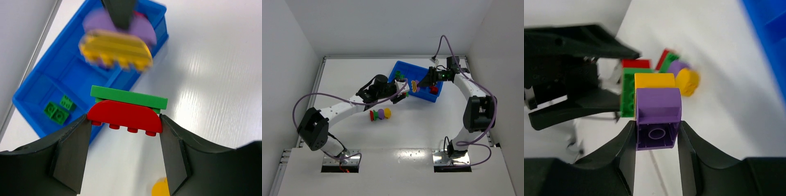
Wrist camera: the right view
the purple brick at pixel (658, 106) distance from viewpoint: 0.13 metres
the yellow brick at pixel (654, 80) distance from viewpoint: 0.15 metres
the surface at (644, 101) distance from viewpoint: 0.13 metres
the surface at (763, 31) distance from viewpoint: 0.21 metres
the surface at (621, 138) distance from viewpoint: 0.10 metres
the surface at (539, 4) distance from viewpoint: 0.72 metres
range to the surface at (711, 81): 0.37 metres
